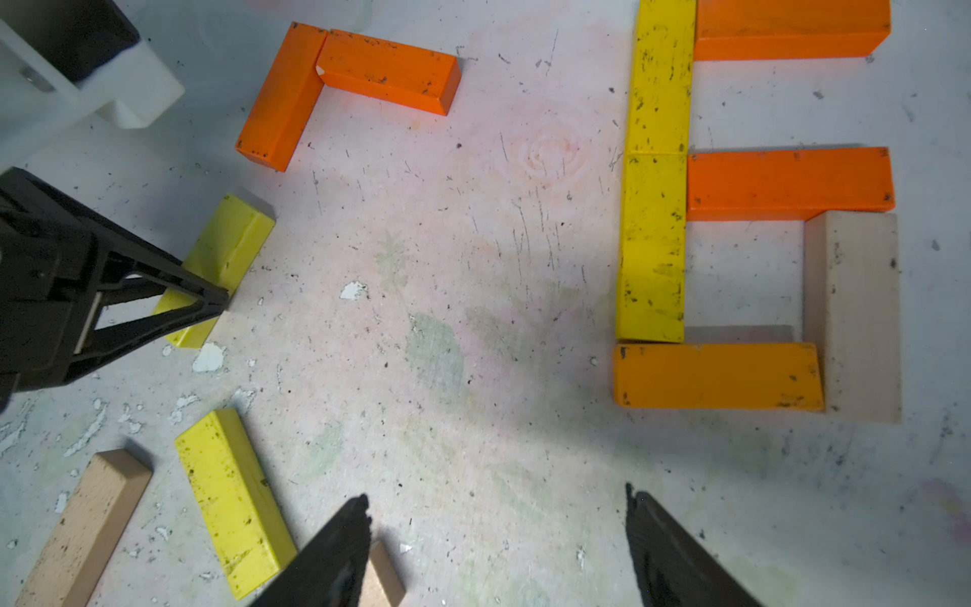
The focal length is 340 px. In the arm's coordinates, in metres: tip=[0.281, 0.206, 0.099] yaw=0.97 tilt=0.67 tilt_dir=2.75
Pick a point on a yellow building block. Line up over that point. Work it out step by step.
Yellow building block: pixel (655, 175)
Where the gripper would land: (517, 450)
Gap right in the image ≈ 0.073 m
Gap up in the image ≈ 0.131 m
Image right, in the arm's axes = (cos(yaw), sin(yaw)) = (cos(0.97), sin(0.97)) = (0.565, 0.825)
Image up, in the arm's axes = (-sin(yaw), cos(yaw)) = (-0.825, 0.565)
Move = gap right · image right + gap up · image up = 0.073 · (0.565, 0.825) + 0.131 · (-0.825, 0.565) = (-0.067, 0.134) m
Target = tip + move = (0.281, 0.206) + (-0.067, 0.134) = (0.214, 0.340) m
Length of the move = √((-0.067)² + 0.134²) = 0.150 m
Lined up before moving (within 0.02 m)? 0.150 ≥ 0.02, so no
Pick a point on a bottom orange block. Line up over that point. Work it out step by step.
Bottom orange block: pixel (665, 376)
Where the gripper would land: (517, 450)
Gap right in the image ≈ 0.071 m
Gap up in the image ≈ 0.036 m
Image right, in the arm's axes = (cos(yaw), sin(yaw)) = (cos(0.97), sin(0.97)) = (0.565, 0.825)
Image up, in the arm's axes = (-sin(yaw), cos(yaw)) = (-0.825, 0.565)
Move = gap right · image right + gap up · image up = 0.071 · (0.565, 0.825) + 0.036 · (-0.825, 0.565) = (0.010, 0.079) m
Target = tip + move = (0.281, 0.206) + (0.010, 0.079) = (0.291, 0.285) m
Length of the move = √(0.010² + 0.079²) = 0.080 m
Lined up before moving (within 0.02 m)? 0.080 ≥ 0.02, so no
